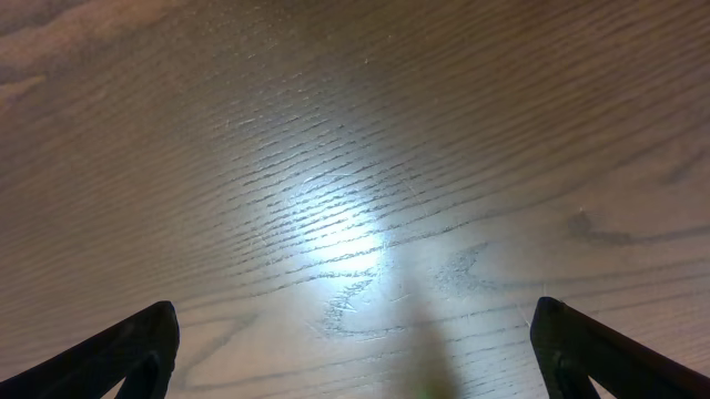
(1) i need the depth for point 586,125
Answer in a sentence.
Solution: The depth of point 586,125 is 18.5 cm.
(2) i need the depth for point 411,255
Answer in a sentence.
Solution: The depth of point 411,255 is 22.3 cm.
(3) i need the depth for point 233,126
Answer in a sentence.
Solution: The depth of point 233,126 is 19.2 cm.
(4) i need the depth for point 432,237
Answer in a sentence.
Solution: The depth of point 432,237 is 21.7 cm.
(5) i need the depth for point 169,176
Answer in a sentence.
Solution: The depth of point 169,176 is 20.6 cm.
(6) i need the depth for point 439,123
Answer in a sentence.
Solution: The depth of point 439,123 is 18.8 cm.
